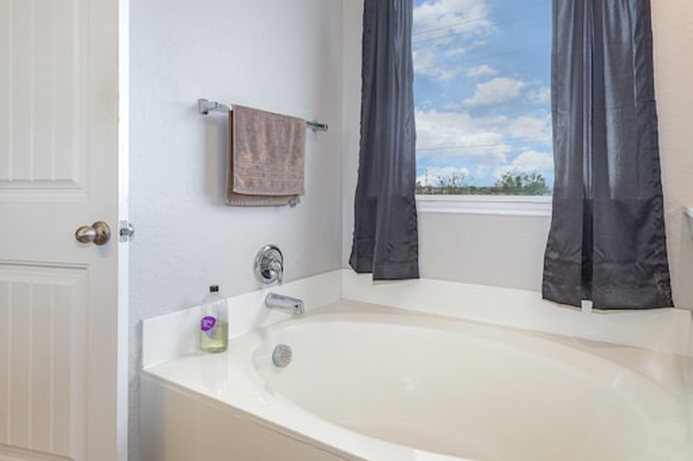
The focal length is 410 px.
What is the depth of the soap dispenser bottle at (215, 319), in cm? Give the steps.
Edges: (213, 284), (213, 353)
Actual span: about 25.2 cm
Span in the image = 353 - 284 = 69 px
Distance from the camera = focal length * actual span / span in the image = 410 * 25.2 / 69 = 149.7 cm
